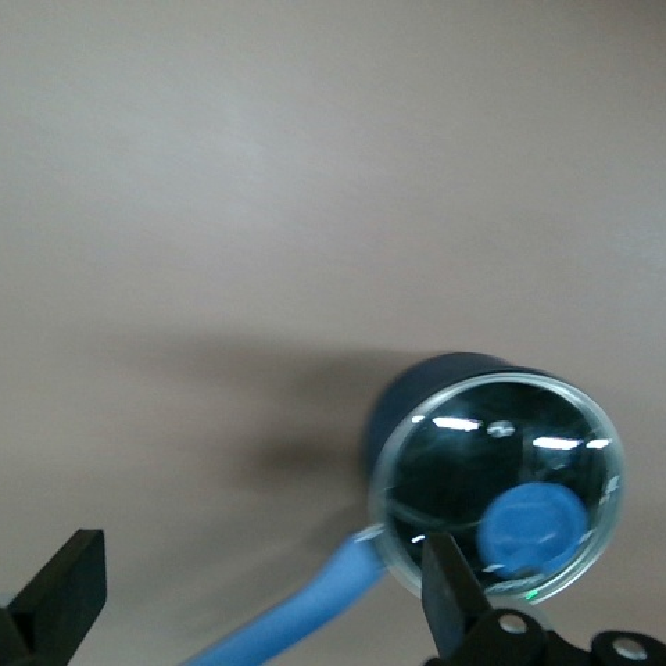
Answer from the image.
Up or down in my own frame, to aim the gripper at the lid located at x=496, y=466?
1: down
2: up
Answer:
1
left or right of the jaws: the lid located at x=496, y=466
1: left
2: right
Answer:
2
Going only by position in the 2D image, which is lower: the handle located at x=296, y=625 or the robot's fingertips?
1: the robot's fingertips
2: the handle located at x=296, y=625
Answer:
2
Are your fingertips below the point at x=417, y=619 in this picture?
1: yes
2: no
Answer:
2
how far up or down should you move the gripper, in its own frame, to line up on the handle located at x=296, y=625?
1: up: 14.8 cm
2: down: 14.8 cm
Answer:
2
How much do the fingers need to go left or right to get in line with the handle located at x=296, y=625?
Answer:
right: 0.8 cm
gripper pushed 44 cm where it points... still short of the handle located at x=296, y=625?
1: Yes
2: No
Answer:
2
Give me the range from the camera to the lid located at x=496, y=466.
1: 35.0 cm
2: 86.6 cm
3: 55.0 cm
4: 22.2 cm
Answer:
1
